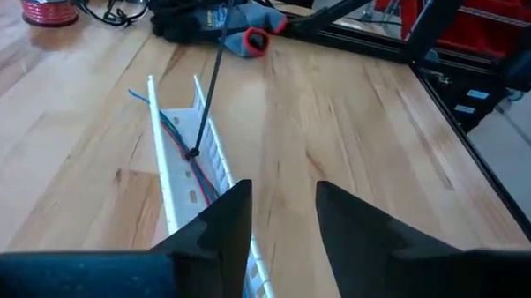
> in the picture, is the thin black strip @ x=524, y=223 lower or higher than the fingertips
Lower.
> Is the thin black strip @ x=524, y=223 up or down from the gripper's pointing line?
Down.
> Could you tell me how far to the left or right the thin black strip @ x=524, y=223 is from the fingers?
30.0 cm right.
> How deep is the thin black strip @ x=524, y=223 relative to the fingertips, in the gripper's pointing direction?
18.3 cm.
